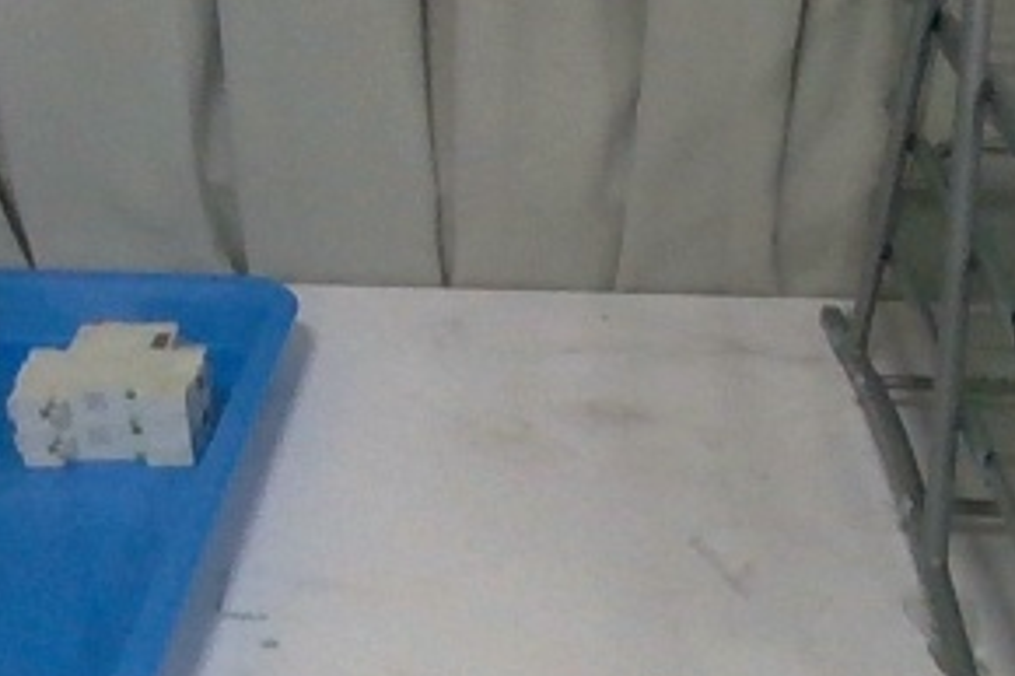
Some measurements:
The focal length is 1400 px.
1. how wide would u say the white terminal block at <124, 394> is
Somewhere near 3.3 in.
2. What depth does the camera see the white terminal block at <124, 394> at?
Approximately 23.2 in.
